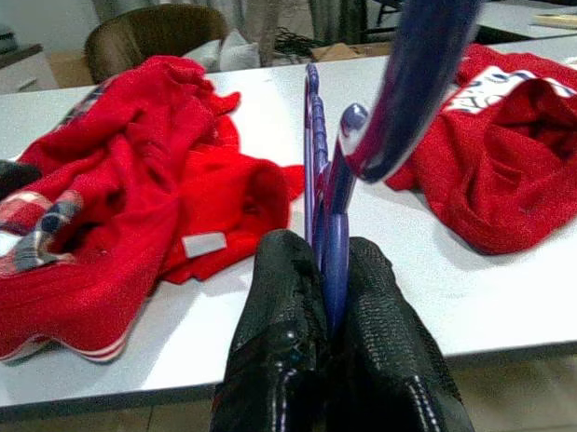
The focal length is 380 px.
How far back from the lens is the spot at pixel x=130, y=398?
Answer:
20 cm
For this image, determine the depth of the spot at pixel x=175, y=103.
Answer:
39 cm
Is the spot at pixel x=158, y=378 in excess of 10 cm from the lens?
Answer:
yes
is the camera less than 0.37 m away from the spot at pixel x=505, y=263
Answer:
yes
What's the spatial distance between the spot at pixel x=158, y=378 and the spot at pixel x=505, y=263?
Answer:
23 cm
